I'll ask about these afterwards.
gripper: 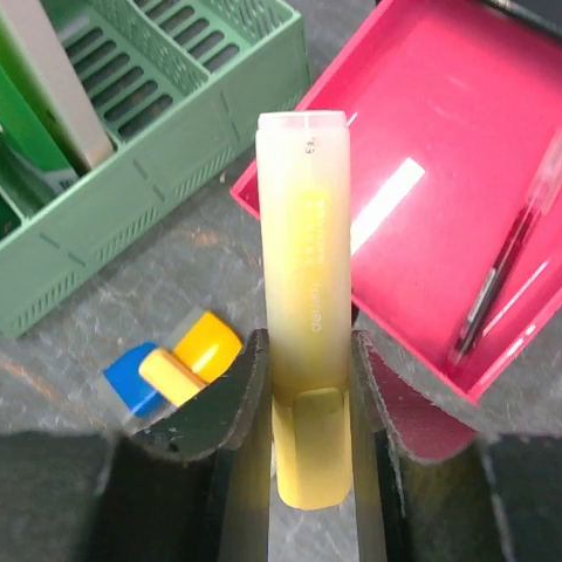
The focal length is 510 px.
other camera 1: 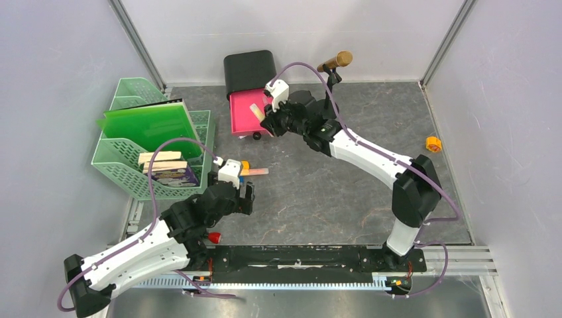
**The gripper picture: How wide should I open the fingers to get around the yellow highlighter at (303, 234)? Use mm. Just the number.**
22

